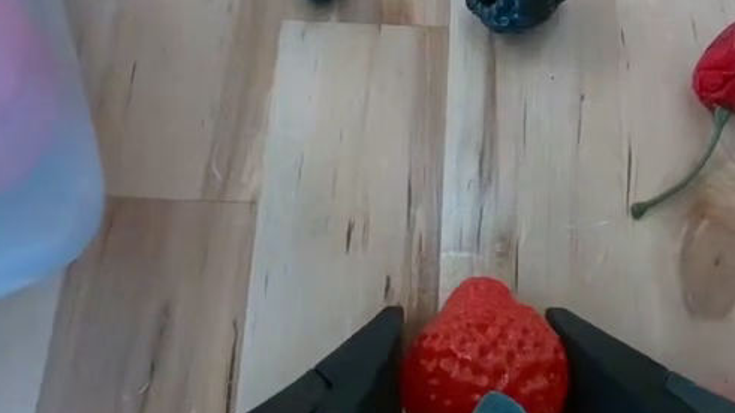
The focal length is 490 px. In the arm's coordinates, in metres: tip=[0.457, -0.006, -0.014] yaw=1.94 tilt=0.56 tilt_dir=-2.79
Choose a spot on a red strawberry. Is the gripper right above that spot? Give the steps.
Red strawberry: at (487, 347)
Spot straight below the gripper: (484, 334)
Gap right in the image ~ -0.001 m
Gap up in the image ~ -0.004 m
Image right, in the arm's axes = (cos(yaw), sin(yaw)) = (cos(1.94), sin(1.94)) = (-0.361, 0.933)
Image up, in the arm's axes = (-sin(yaw), cos(yaw)) = (-0.933, -0.361)
Move = gap right * image right + gap up * image up = -0.001 * (-0.361, 0.933) + (-0.004) * (-0.933, -0.361) = (0.004, 0.001) m
Goal = tip + move = (0.457, -0.006) + (0.004, 0.001) = (0.461, -0.005) m
Distance to move = sqrt(0.004**2 + 0.001**2) = 0.004 m
Lined up (within 0.02 m)? 0.004 < 0.02, so yes
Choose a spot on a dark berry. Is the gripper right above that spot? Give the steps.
Dark berry: at (514, 0)
Spot straight below the gripper: (484, 334)
Gap right in the image ~ 0.007 m
Gap up in the image ~ 0.074 m
Image right, in the arm's axes = (cos(yaw), sin(yaw)) = (cos(1.94), sin(1.94)) = (-0.361, 0.933)
Image up, in the arm's axes = (-sin(yaw), cos(yaw)) = (-0.933, -0.361)
Move = gap right * image right + gap up * image up = 0.007 * (-0.361, 0.933) + 0.074 * (-0.933, -0.361) = (-0.072, -0.020) m
Goal = tip + move = (0.457, -0.006) + (-0.072, -0.020) = (0.385, -0.026) m
Distance to move = sqrt((-0.072)**2 + (-0.020)**2) = 0.075 m
Lined up (within 0.02 m)? 0.075 >= 0.02, so no
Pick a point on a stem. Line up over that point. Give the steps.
Stem: at (723, 112)
Spot straight below the gripper: (484, 334)
Gap right in the image ~ 0.060 m
Gap up in the image ~ 0.054 m
Image right, in the arm's axes = (cos(yaw), sin(yaw)) = (cos(1.94), sin(1.94)) = (-0.361, 0.933)
Image up, in the arm's axes = (-sin(yaw), cos(yaw)) = (-0.933, -0.361)
Move = gap right * image right + gap up * image up = 0.060 * (-0.361, 0.933) + 0.054 * (-0.933, -0.361) = (-0.072, 0.036) m
Goal = tip + move = (0.457, -0.006) + (-0.072, 0.036) = (0.385, 0.030) m
Distance to move = sqrt((-0.072)**2 + 0.036**2) = 0.080 m
Already lined up (within 0.02 m)? 0.080 >= 0.02, so no
